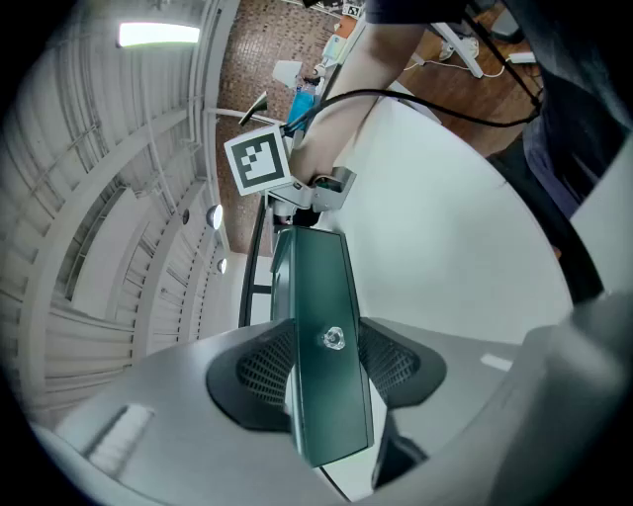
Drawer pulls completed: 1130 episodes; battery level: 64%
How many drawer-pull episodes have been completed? 1130 drawer-pull episodes have been completed.
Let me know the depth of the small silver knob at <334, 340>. 118 millimeters or so.
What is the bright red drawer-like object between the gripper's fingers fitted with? It's dark green, with a clear, shiny knob.
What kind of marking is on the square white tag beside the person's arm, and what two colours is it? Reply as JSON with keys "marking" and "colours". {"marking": "blocky square marker pattern", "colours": ["black", "white"]}
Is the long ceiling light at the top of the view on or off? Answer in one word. On
